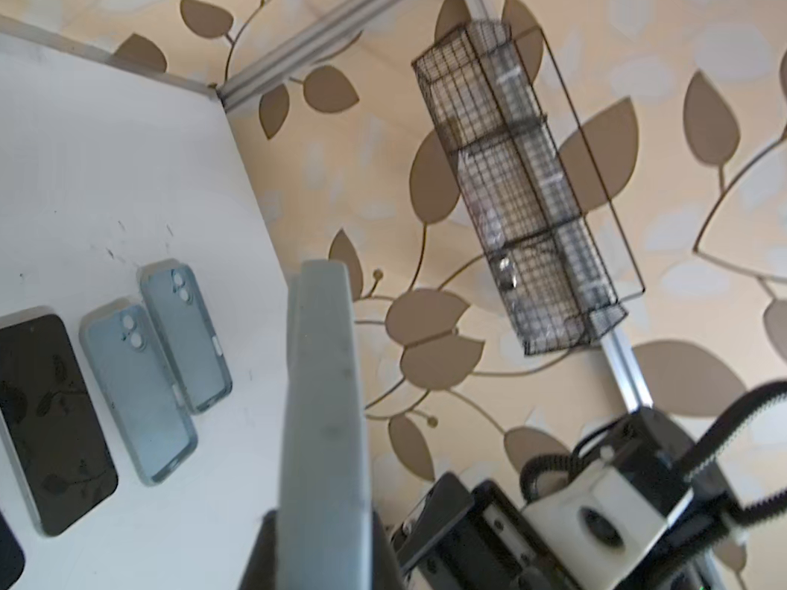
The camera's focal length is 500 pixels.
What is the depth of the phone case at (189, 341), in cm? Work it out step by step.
Physical size ≈ 15.0 cm
Opposite edges: (161, 268), (213, 404)
Size in the image = √((213 − 161)² + (404 − 268)²) = 146 px
Depth = focal length × physical size ÷ size in the image = 500 × 15.0 ÷ 146 = 51.4 cm
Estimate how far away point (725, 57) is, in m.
0.60
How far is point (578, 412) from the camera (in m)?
0.70
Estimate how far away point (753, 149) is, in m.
0.60
